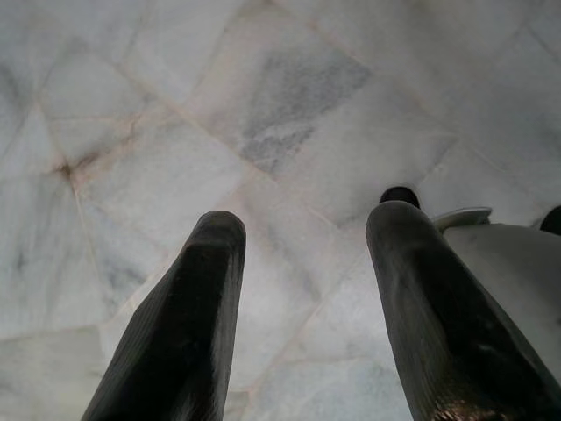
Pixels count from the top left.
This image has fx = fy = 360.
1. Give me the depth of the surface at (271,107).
625 mm
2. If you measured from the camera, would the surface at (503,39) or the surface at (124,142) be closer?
the surface at (503,39)
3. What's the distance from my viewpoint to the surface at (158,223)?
674 mm
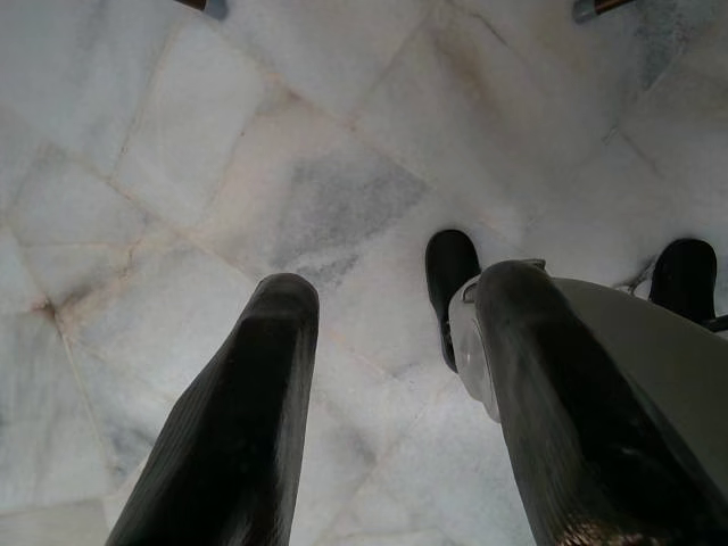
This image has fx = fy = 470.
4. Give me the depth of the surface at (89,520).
743 mm
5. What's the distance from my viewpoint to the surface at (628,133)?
591 mm
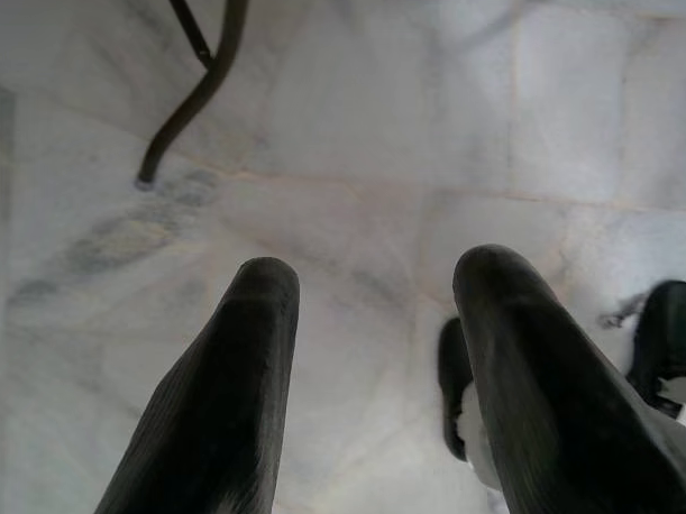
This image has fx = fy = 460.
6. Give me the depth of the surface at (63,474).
693 mm
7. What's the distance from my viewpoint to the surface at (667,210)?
602 mm
